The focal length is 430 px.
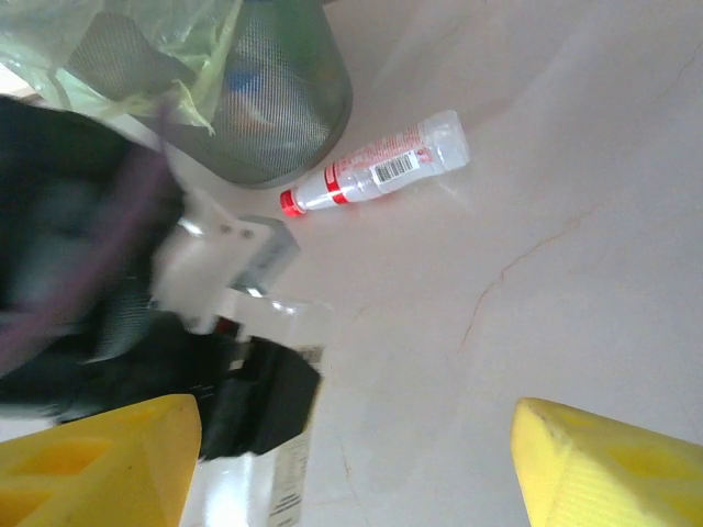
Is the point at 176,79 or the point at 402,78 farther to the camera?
the point at 402,78

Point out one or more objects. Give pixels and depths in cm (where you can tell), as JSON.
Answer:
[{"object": "bin", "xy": [258, 104], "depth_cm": 39.5}, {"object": "red-labelled clear bottle", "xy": [379, 170]}, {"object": "held bottle", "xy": [269, 461]}]

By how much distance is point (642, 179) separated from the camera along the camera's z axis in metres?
0.383

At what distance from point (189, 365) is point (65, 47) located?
21.9 centimetres

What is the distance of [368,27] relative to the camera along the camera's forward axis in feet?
1.807

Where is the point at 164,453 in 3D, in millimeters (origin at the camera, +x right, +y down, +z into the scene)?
(-34, 35, 79)

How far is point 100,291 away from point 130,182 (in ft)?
0.129

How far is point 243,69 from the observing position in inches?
14.12

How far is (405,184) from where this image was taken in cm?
46.0

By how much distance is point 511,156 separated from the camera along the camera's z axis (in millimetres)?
431

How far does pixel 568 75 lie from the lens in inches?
17.25

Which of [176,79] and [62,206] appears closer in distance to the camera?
[62,206]

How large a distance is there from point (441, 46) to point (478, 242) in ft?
0.823

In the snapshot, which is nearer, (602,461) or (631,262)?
(602,461)

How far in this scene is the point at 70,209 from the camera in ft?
0.418

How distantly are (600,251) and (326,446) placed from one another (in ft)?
0.992

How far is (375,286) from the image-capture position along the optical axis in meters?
0.436

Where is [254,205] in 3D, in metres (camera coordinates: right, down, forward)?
(-0.115, -0.070, 0.520)
